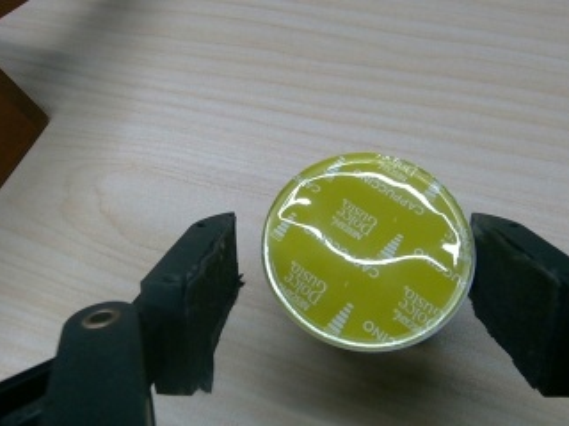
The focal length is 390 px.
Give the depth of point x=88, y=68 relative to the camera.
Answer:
Depth: 7.5 inches.
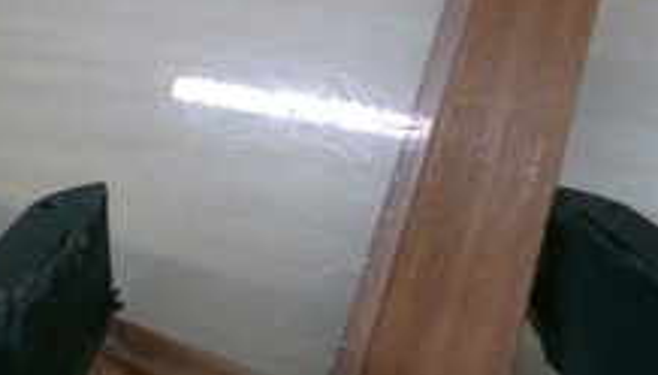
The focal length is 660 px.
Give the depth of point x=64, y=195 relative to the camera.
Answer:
Depth: 3.5 inches.
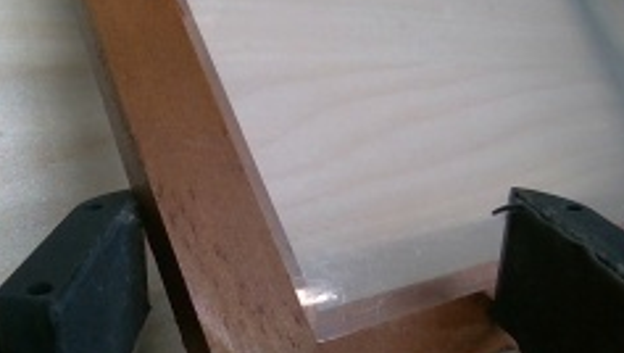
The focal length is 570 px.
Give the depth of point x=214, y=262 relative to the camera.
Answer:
Depth: 3.3 inches.
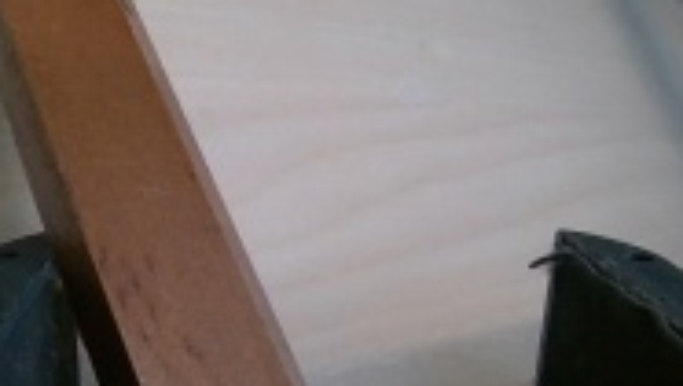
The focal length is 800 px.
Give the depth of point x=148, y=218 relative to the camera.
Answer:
Depth: 3.0 inches.
